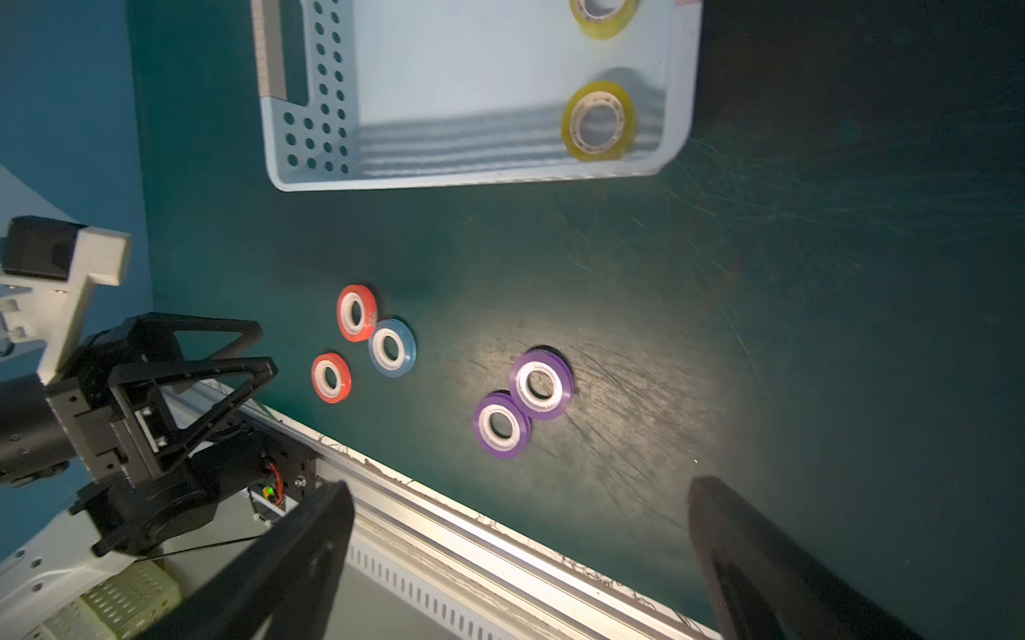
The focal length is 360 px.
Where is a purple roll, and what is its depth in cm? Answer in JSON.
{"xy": [538, 361], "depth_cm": 29.0}
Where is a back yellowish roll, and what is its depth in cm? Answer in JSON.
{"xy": [603, 94], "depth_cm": 23.2}
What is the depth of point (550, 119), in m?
0.26
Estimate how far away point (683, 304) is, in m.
0.25
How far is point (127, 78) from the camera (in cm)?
48.3
